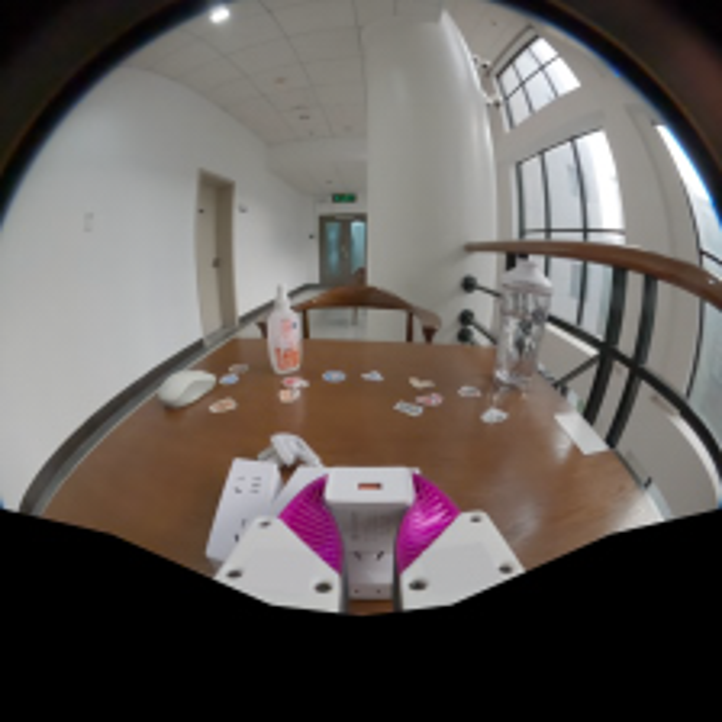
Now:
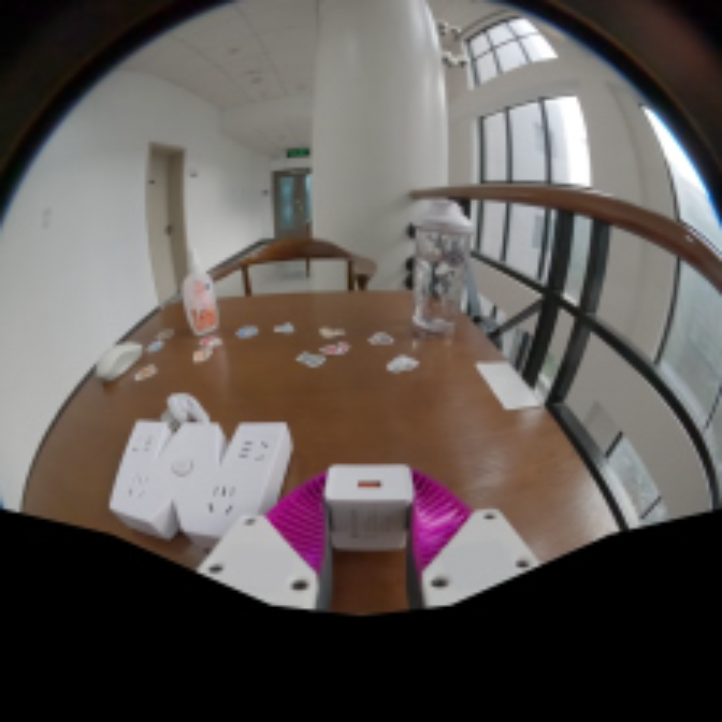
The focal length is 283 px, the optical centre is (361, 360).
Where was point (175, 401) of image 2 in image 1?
[281, 441]
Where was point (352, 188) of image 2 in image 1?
[410, 239]
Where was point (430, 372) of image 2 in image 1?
[518, 423]
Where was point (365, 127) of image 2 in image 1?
[421, 176]
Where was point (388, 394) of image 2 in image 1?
[489, 443]
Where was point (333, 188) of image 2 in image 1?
[391, 238]
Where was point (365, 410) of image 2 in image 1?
[473, 458]
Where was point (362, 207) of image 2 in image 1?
[419, 259]
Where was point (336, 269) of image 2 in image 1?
[395, 319]
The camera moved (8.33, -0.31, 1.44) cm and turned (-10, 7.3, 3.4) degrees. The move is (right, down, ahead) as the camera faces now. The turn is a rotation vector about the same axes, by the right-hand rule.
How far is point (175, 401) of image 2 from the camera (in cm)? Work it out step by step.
In image 1: (281, 441)
Lens distortion: too large to triangulate
Depth by eye ≈ 23.8 cm
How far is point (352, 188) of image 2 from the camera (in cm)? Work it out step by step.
In image 1: (410, 239)
Lens distortion: too large to triangulate
Depth by eye ≈ 123.1 cm
